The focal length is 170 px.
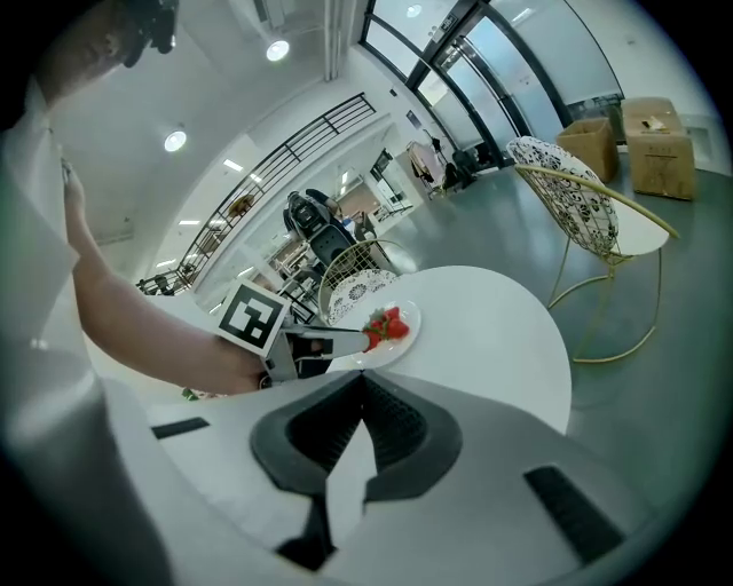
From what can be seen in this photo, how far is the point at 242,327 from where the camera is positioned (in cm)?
15.3

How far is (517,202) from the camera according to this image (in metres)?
1.62

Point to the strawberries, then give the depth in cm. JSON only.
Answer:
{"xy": [388, 324], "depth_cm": 29.4}

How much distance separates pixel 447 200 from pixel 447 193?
42.6cm

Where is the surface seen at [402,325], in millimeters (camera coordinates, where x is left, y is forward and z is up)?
(-61, 282, -64)

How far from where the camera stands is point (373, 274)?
3.060 feet

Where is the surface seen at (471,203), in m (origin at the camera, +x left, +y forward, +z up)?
(-1.759, 2.471, 1.412)

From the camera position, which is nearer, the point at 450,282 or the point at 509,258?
the point at 450,282

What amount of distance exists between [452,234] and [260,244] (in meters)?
4.60

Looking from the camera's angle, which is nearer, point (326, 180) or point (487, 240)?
point (487, 240)

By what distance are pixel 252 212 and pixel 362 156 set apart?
12.016 feet

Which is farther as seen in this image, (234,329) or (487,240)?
(487,240)

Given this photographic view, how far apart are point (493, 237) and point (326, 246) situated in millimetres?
1723

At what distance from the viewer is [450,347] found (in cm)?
21.6

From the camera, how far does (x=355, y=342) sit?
230mm

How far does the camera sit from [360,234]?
1958 millimetres

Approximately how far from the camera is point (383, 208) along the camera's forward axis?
19.270 ft

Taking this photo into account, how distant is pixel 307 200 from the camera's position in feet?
4.86
